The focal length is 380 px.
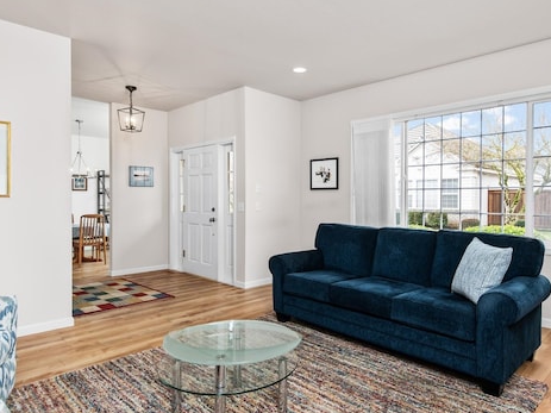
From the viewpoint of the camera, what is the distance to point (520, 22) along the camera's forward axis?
3.03 m

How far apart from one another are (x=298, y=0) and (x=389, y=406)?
2.82 metres

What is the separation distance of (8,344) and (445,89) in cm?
432

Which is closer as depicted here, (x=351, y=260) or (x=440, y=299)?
(x=440, y=299)

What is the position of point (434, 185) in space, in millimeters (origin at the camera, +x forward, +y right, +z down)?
(4274, 1838, -246)

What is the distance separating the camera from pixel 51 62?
3.54 meters

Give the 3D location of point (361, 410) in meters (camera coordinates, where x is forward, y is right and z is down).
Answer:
(2.14, 0.49, 1.15)

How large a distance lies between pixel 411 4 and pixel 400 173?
213cm

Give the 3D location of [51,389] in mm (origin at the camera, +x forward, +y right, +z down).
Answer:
(2445, -1385, 1140)

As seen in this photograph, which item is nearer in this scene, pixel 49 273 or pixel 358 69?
pixel 49 273

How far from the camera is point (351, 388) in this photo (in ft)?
7.80

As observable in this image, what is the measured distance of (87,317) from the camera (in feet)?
13.0

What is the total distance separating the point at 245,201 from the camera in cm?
504

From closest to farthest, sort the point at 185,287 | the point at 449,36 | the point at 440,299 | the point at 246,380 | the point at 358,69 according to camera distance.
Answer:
the point at 246,380 → the point at 440,299 → the point at 449,36 → the point at 358,69 → the point at 185,287

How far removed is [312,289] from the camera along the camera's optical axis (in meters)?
3.33

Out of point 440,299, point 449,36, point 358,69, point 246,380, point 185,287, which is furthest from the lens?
point 185,287

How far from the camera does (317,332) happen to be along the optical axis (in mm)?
3391

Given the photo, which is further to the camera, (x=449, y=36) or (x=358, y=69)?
(x=358, y=69)

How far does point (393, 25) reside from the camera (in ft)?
10.5

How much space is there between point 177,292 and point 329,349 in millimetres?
2584

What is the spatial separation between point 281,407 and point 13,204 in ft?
9.26

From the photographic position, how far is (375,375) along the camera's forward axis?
2.54 meters

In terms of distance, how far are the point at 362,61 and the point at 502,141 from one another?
167 cm
